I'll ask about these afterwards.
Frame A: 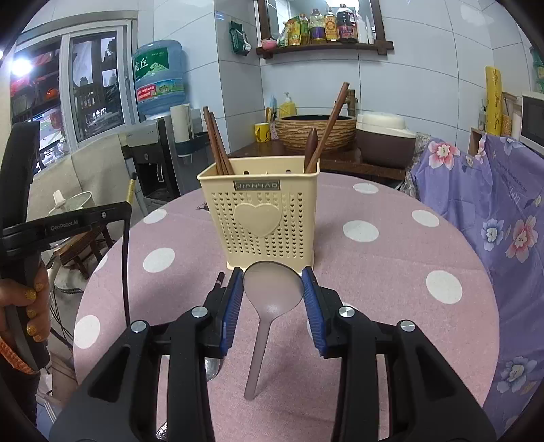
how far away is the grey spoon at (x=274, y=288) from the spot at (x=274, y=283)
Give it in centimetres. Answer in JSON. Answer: {"value_cm": 0.3}
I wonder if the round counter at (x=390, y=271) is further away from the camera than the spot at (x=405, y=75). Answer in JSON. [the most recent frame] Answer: {"value": false}
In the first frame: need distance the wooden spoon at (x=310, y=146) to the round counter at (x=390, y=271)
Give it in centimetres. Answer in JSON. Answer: {"value_cm": 21.7}
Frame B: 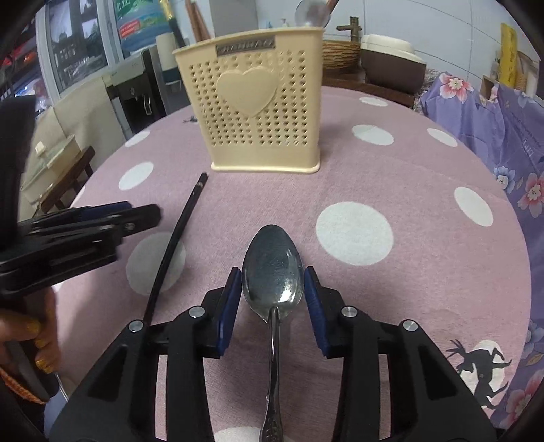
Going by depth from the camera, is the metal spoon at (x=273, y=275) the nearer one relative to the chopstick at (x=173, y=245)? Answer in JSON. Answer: {"value": true}
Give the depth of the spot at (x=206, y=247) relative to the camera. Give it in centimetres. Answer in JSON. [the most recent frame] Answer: {"value_cm": 17.5}
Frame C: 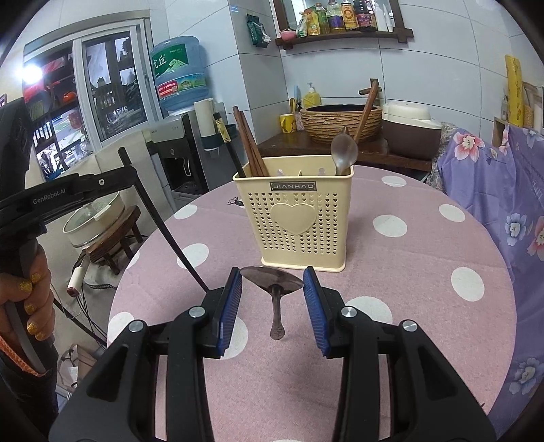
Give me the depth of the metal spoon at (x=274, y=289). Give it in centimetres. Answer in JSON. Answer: {"value_cm": 13.1}
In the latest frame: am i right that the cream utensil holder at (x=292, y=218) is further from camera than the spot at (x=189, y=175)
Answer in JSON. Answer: {"value": false}
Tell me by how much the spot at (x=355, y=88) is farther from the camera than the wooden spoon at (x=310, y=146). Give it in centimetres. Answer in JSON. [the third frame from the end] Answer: {"value_cm": 65.7}
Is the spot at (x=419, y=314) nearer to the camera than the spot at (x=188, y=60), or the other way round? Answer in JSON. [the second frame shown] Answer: {"value": "spot at (x=419, y=314)"}
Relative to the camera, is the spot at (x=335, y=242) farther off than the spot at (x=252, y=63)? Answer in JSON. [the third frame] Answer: {"value": false}
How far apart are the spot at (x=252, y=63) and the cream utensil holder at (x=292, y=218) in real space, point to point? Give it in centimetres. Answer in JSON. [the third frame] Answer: {"value_cm": 96.1}
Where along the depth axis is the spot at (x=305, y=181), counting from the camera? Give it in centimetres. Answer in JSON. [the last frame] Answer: {"value_cm": 22.1}
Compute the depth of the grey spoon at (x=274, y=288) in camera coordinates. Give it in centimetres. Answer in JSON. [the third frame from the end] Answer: {"value_cm": 11.8}
